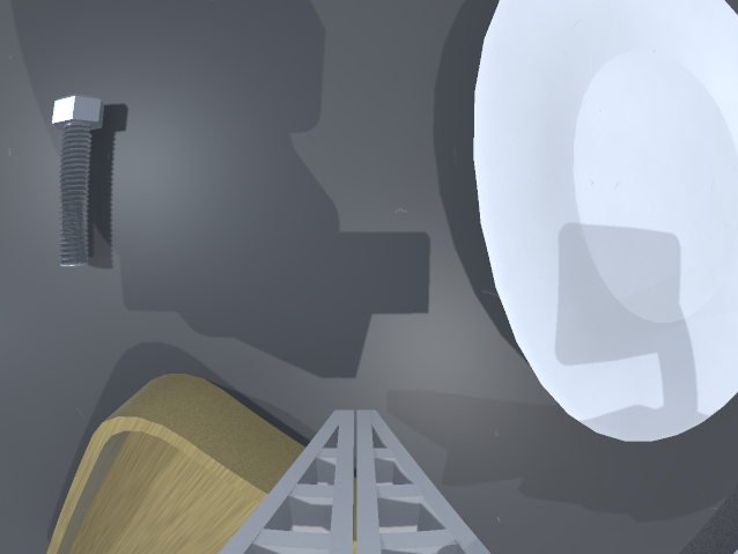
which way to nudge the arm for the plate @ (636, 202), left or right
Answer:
Right.
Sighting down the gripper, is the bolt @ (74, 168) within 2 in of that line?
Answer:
No.
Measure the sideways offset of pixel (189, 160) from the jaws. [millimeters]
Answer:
Left: 48 mm.
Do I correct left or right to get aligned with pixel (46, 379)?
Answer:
Left.
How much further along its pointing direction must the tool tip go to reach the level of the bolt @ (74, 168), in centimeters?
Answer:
Approximately 1.1 cm.
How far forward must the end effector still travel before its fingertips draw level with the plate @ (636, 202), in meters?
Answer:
Approximately 0.019 m.
